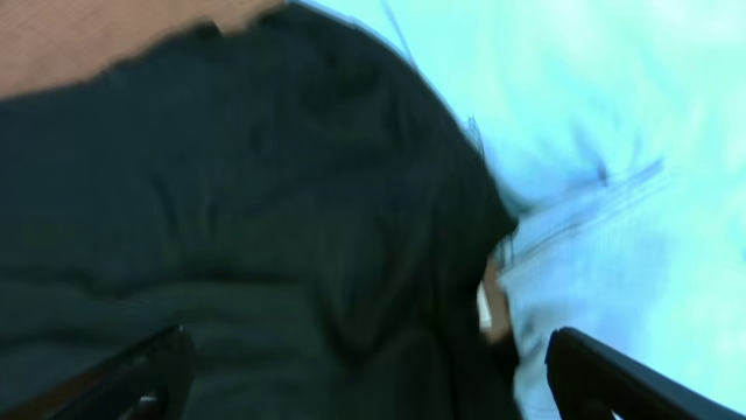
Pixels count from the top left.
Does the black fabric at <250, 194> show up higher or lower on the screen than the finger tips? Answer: higher
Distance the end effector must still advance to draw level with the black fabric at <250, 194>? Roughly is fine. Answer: 16cm
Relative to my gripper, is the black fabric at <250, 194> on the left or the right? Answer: left
